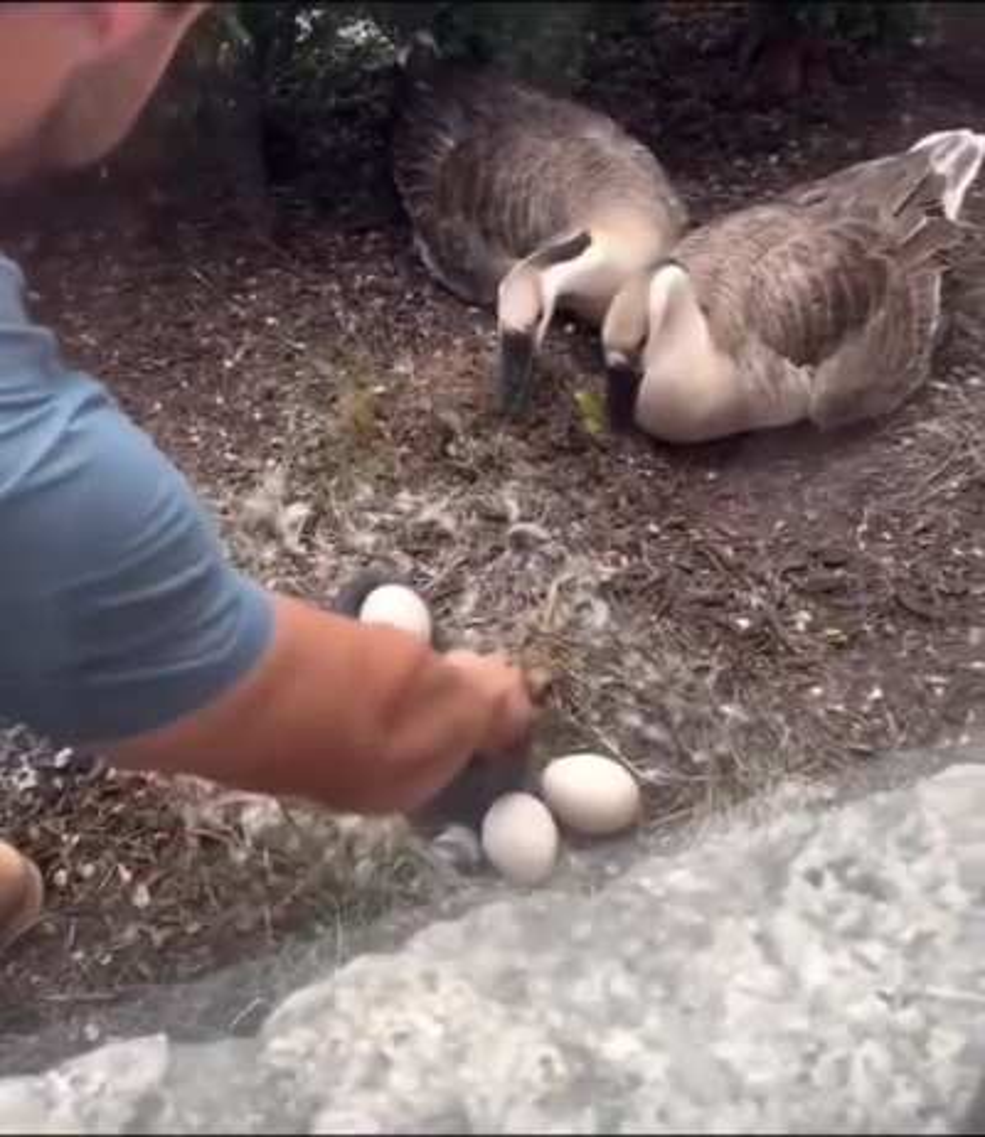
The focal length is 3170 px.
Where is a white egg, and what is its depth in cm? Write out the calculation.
Position in the image: (592, 793)
Edges: (542, 773), (639, 815)
Span in the image = sqrt((639 - 542)^2 + (815 - 773)^2) = 106 px
Physical span: about 8.3 cm
Depth = focal length * physical span / span in the image = 3170 * 8.3 / 106 = 248.2 cm
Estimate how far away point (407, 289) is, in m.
3.15
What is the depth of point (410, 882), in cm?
234.9
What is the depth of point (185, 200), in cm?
284.3
